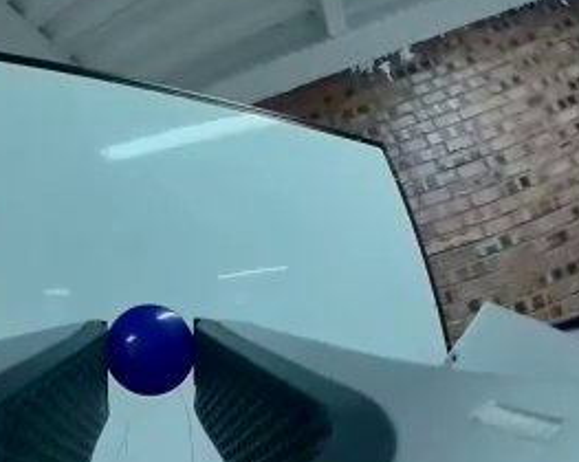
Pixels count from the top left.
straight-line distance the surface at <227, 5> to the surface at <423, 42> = 3.3 feet.
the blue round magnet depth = 0.3 feet.
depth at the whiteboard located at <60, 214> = 1.0 feet.
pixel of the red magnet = Can't see any red magnet.
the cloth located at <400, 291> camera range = Not in view.
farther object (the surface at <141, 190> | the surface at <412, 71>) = The surface at <412, 71>.
